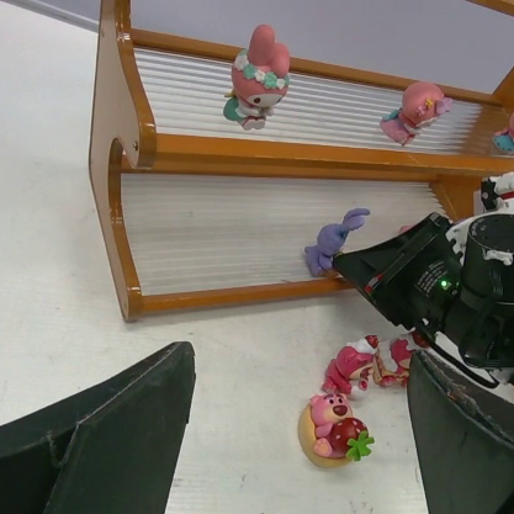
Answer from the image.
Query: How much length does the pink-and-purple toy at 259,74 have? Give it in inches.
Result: 2.6 inches
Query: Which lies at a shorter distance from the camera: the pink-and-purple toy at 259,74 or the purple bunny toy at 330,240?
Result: The pink-and-purple toy
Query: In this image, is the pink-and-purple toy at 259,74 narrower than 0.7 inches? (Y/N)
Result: N
